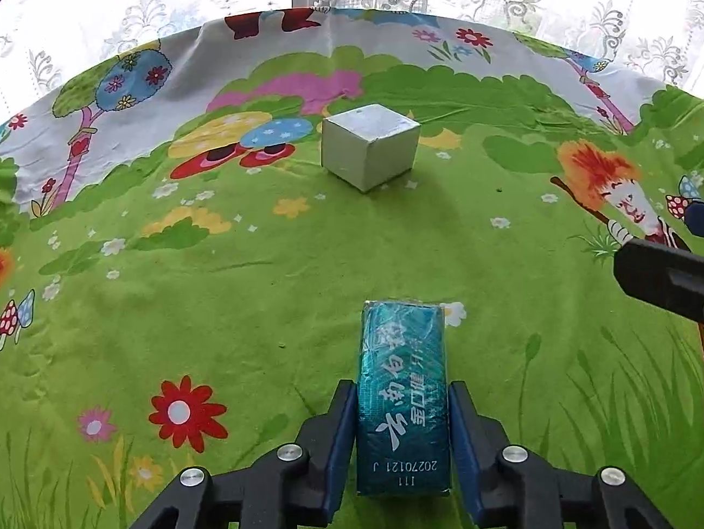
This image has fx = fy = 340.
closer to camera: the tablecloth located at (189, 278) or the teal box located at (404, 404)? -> the teal box
